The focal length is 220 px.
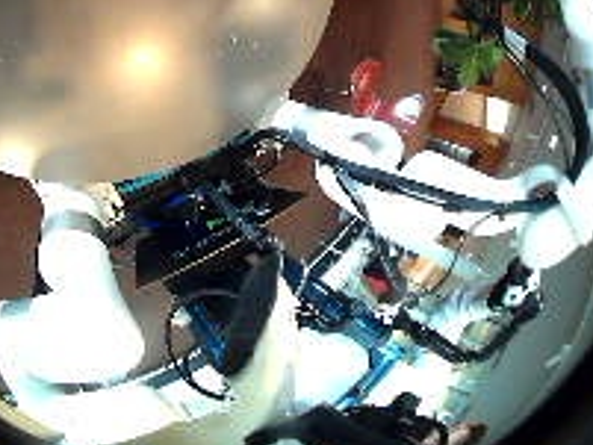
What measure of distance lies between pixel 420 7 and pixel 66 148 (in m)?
4.57

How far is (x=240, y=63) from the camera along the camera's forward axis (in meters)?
0.29

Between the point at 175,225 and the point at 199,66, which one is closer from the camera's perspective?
the point at 199,66

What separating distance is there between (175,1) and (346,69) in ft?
6.39

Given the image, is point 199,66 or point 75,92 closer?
point 75,92

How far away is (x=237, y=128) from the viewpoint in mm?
375

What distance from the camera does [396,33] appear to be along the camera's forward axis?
2064 mm

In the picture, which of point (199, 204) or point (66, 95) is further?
point (199, 204)

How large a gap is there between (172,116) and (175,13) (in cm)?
15.6

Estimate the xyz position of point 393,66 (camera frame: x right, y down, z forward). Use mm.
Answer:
(1410, -1885, 2375)

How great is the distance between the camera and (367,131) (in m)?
0.36

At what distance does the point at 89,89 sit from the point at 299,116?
368mm

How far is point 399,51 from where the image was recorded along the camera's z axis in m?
2.33

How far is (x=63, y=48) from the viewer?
111mm

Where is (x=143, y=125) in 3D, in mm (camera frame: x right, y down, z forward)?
(-218, -119, 250)

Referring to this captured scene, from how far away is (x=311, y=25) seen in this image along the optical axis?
34.1 cm

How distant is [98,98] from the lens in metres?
0.18

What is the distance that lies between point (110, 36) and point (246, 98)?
250 millimetres

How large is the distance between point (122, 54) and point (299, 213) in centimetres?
228.9

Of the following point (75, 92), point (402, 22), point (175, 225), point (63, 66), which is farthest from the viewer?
point (402, 22)

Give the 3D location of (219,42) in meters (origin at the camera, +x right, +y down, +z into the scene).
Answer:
(-0.113, -0.261, 0.244)

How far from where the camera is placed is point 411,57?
2757mm

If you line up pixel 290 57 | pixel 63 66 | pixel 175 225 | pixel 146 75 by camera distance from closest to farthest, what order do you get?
1. pixel 63 66
2. pixel 146 75
3. pixel 290 57
4. pixel 175 225
